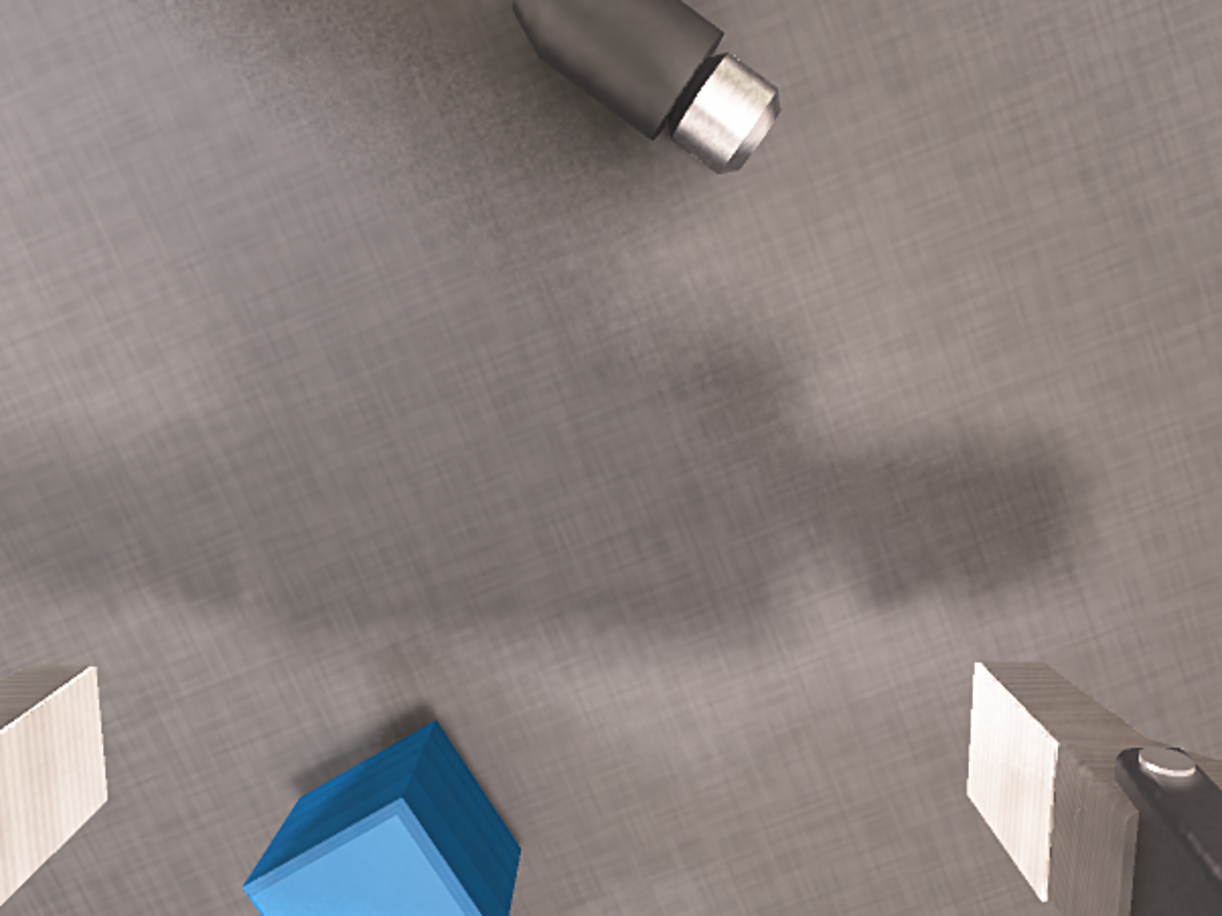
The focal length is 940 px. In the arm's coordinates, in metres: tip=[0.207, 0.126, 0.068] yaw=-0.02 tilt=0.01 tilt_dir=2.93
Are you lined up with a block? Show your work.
Block: at (392, 844)
Going straight down, the gripper lands at: (565, 597)
Error right in the image ≈ -0.025 m
Error up in the image ≈ -0.030 m
Image right, in the arm's axes = (cos(yaw), sin(yaw)) = (cos(-0.02), sin(-0.02)) = (1.000, -0.020)
Image up, in the arm's axes = (-sin(yaw), cos(yaw)) = (0.020, 1.000)
Move = error right × image right + error up × image up = -0.025 × (1.000, -0.020) + (-0.030) × (0.020, 1.000) = (-0.026, -0.029) m
New position = tip + move = (0.207, 0.126) + (-0.026, -0.029) = (0.181, 0.097) m
Distance to move = √((-0.026)² + (-0.029)²) = 0.039 m
Lined up (within 0.02 m)? 0.039 ≥ 0.02, so no
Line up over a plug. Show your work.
Plug: at (643, 55)
Going straight down, the gripper lands at: (565, 597)
Error right in the image ≈ 0.013 m
Error up in the image ≈ 0.088 m
Image right, in the arm's axes = (cos(yaw), sin(yaw)) = (cos(-0.02), sin(-0.02)) = (1.000, -0.020)
Image up, in the arm's axes = (-sin(yaw), cos(yaw)) = (0.020, 1.000)
Move = error right × image right + error up × image up = 0.013 × (1.000, -0.020) + 0.088 × (0.020, 1.000) = (0.015, 0.088) m
New position = tip + move = (0.207, 0.126) + (0.015, 0.088) = (0.222, 0.214) m
Distance to move = √(0.015² + 0.088²) = 0.089 m
Lined up before moving (within 0.02 m)? 0.089 ≥ 0.02, so no
